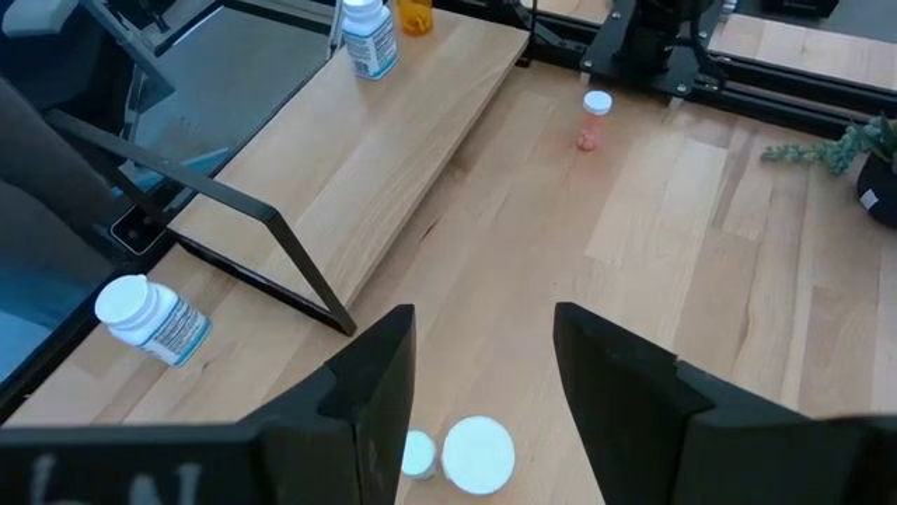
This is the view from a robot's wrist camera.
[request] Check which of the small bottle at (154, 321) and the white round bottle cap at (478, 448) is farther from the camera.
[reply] The small bottle.
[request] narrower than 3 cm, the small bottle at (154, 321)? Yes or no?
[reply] No.
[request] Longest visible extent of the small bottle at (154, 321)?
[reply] 8.9 cm.
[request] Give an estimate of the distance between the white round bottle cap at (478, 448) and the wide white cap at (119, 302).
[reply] 28.4 cm.
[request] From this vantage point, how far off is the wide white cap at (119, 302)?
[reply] 33.7 cm.
